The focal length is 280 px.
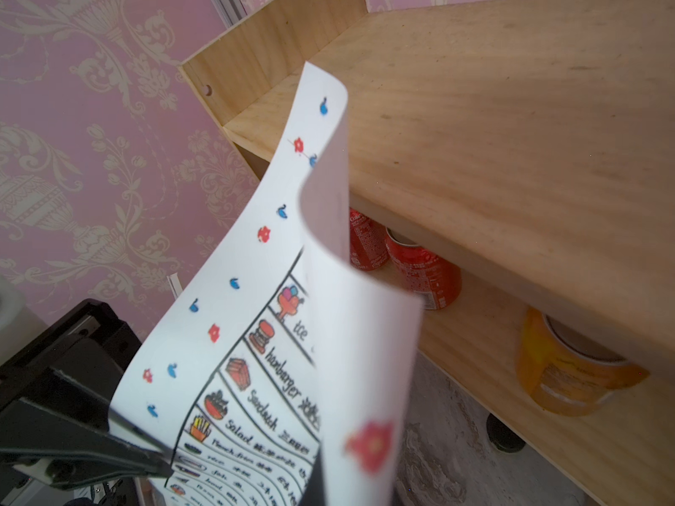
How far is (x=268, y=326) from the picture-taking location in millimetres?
128

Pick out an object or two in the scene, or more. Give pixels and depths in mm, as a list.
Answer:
- orange tub (567, 372): 165 mm

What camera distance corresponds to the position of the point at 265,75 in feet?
0.877

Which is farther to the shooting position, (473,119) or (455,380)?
(455,380)

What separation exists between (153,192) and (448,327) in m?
0.632

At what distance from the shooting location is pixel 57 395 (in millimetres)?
156

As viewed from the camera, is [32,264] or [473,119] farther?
[32,264]

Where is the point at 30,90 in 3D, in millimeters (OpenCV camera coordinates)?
(-481, -238, 456)

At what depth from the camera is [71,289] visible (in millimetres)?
594

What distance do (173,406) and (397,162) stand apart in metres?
0.163

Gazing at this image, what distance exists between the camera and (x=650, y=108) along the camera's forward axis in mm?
107

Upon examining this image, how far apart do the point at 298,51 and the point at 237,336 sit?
263 millimetres

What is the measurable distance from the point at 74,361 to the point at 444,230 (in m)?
0.204

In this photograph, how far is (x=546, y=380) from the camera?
19.3 cm

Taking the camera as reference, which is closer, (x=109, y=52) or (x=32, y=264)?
(x=109, y=52)

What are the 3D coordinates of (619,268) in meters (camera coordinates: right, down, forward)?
(0.083, 0.004, 0.081)

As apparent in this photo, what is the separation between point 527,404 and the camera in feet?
0.795

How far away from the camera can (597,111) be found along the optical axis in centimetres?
11.6
